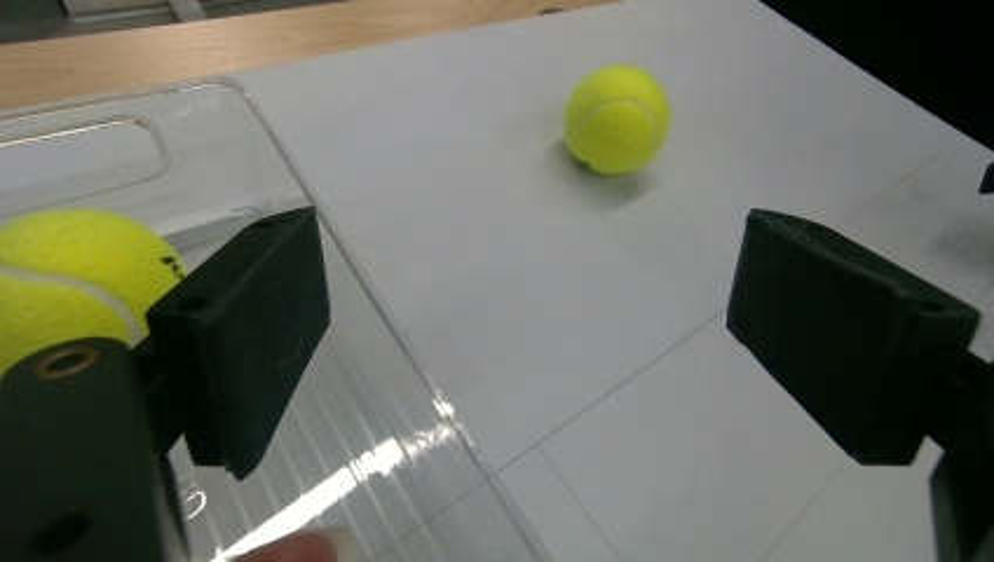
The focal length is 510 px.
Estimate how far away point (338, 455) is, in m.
0.20
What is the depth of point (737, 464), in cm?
23.7
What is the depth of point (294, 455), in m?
0.20
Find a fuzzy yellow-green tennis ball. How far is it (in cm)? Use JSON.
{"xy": [620, 106], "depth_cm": 29.5}
